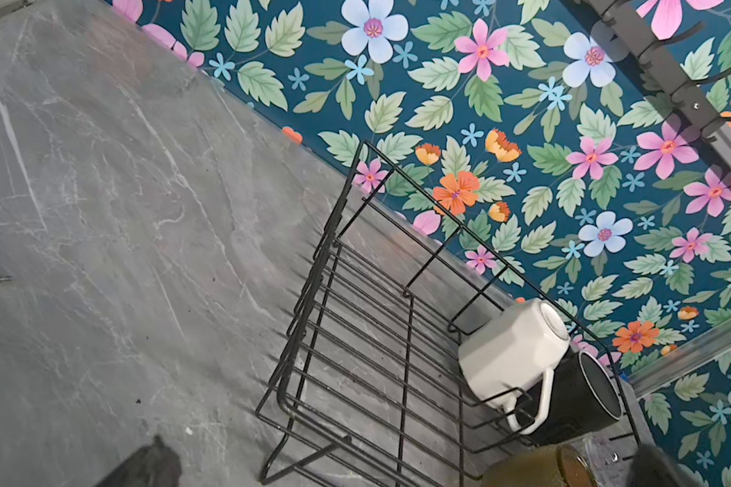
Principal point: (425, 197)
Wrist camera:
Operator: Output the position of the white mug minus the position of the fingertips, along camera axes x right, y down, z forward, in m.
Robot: 0.122, 0.093, 0.408
